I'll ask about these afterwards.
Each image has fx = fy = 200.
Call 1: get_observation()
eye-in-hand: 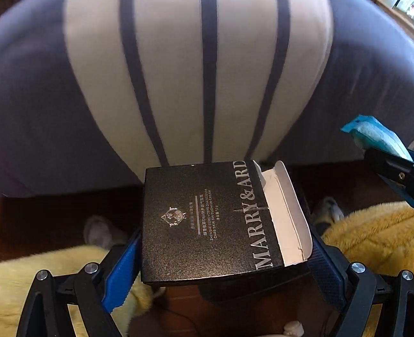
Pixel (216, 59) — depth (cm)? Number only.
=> 12.5
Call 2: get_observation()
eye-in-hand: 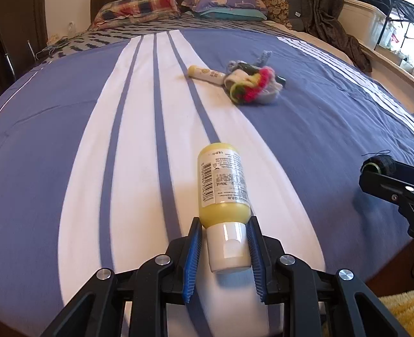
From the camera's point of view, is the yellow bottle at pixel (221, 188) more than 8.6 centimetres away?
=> yes
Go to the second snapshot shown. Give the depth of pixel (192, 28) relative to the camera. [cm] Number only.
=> 69.8
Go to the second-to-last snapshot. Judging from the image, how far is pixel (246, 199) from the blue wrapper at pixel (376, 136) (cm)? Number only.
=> 11.3
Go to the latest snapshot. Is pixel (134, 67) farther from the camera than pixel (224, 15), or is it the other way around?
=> pixel (224, 15)
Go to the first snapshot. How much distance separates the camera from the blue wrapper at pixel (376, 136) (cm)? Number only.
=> 10.6
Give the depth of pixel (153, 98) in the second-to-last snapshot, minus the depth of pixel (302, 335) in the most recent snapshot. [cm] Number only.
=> 11.1
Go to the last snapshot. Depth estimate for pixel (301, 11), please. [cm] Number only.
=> 103.2
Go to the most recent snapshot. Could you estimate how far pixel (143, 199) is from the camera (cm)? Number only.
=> 14.9
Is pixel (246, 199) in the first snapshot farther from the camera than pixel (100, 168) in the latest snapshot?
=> no
